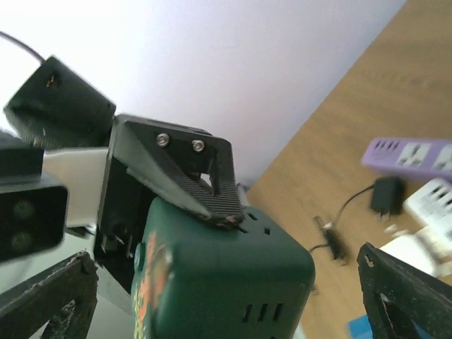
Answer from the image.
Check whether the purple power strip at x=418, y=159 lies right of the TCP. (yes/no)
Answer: Yes.
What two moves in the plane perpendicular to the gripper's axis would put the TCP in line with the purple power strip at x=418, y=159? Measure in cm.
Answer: 25.2 centimeters to the right and 7.4 centimeters down.
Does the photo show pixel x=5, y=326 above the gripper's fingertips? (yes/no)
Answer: No.
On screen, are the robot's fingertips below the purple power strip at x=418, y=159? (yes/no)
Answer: Yes.
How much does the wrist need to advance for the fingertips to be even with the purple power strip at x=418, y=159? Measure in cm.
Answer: ~25.9 centimeters.
